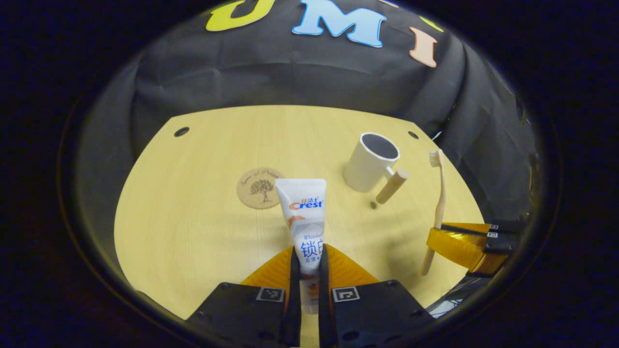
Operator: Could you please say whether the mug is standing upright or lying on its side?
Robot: The mug is standing upright.
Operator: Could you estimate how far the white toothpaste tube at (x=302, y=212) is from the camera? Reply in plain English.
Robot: About 9.7 cm.
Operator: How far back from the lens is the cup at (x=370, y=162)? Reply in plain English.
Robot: I'd estimate 23.5 cm.
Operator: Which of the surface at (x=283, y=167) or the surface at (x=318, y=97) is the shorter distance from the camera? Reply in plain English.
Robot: I'd say the surface at (x=283, y=167).
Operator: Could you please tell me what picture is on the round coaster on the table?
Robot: A tree
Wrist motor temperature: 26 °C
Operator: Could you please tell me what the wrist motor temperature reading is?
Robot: 26 °C
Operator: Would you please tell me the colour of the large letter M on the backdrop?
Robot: Light blue
